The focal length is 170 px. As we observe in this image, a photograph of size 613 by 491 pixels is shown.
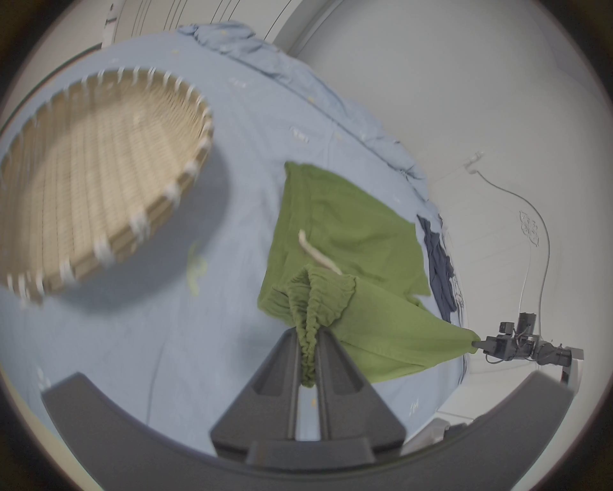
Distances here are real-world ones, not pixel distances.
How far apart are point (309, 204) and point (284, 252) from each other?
8.3 cm

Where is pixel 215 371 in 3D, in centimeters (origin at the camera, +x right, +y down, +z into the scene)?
(-8.5, 11.8, 11.8)

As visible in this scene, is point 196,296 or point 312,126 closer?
point 196,296

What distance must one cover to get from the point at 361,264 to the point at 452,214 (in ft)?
3.868

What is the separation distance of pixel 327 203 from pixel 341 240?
0.060m

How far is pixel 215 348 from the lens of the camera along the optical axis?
0.127 metres

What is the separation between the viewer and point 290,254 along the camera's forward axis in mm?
191

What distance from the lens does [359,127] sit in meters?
0.553

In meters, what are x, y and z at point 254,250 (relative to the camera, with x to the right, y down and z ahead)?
(-0.060, 0.006, 0.187)

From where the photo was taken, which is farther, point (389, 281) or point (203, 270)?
point (389, 281)

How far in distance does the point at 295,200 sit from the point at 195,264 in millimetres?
150

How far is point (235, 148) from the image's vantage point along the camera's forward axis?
219mm

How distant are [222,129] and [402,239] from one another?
0.458m

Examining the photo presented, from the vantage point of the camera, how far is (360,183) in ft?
1.347

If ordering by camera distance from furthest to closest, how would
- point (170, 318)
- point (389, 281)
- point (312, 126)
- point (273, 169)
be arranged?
1. point (312, 126)
2. point (389, 281)
3. point (273, 169)
4. point (170, 318)

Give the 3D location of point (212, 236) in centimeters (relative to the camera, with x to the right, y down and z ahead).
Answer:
(-10.2, -1.0, 16.4)

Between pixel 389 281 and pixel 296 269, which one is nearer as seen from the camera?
pixel 296 269

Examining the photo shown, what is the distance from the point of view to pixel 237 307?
155mm

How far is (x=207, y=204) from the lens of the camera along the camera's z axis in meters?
0.170

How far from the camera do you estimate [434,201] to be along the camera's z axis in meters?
1.082

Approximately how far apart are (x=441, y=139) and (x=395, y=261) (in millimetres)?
1842

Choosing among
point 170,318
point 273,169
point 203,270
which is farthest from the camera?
point 273,169

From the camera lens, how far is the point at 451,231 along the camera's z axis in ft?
2.927
